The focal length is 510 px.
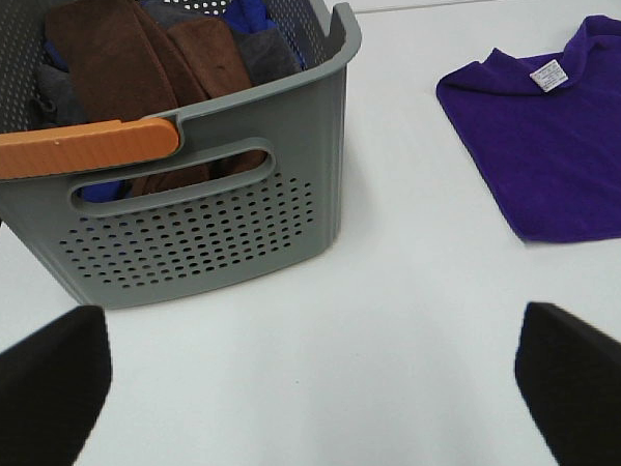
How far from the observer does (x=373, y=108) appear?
55.8cm

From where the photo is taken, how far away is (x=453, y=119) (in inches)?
21.04

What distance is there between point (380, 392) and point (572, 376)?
0.279 m

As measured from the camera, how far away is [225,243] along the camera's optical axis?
1.220 feet

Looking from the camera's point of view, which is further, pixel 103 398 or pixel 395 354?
pixel 395 354

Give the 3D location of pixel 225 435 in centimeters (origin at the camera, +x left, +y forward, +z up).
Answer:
(5.7, 35.6, -13.6)

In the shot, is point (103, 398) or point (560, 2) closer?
point (103, 398)

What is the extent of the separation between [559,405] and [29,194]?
0.283m

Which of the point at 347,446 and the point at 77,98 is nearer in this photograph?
the point at 347,446

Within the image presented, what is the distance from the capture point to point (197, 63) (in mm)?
441

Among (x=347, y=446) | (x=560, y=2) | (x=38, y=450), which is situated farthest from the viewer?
(x=560, y=2)

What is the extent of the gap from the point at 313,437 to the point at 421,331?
0.362 feet

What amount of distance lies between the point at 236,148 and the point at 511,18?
524 mm

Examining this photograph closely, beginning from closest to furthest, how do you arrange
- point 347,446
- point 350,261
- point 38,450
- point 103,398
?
point 38,450 → point 103,398 → point 347,446 → point 350,261

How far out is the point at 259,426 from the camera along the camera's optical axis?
35.9 centimetres

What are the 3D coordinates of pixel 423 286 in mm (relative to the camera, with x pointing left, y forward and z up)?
(-92, 417, -43)

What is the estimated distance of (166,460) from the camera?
350 mm

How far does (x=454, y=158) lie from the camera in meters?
0.503

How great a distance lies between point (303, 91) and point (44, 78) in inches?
12.58

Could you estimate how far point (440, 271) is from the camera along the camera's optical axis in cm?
42.4

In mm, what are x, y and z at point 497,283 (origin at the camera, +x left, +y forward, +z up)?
(-150, 414, -40)

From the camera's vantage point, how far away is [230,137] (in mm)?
291

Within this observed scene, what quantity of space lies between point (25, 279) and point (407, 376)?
0.327 meters
